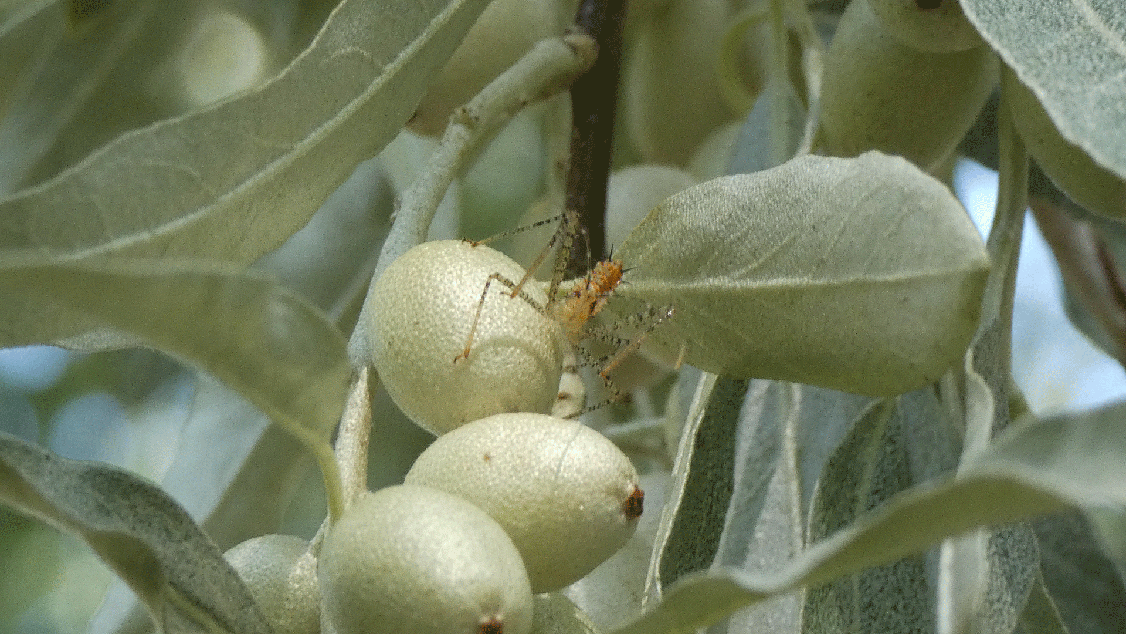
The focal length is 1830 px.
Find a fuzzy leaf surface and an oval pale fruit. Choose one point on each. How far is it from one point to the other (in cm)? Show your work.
Fuzzy leaf surface: at (816, 274), depth: about 10.3 cm
Oval pale fruit: at (541, 489), depth: about 9.6 cm
Gap in the image plane: about 1.9 cm
Depth gap = 10.3 - 9.6 = 0.7 cm
Distance = sqrt(gap in the image plane^2 + depth gap^2) = sqrt(1.9^2 + 0.7^2) = 2.0 cm
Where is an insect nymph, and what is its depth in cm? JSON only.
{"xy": [577, 303], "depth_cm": 12.3}
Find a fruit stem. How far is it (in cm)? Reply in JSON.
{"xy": [472, 138], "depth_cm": 12.0}
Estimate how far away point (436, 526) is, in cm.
9.0
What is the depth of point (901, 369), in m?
0.100
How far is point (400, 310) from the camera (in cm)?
10.4
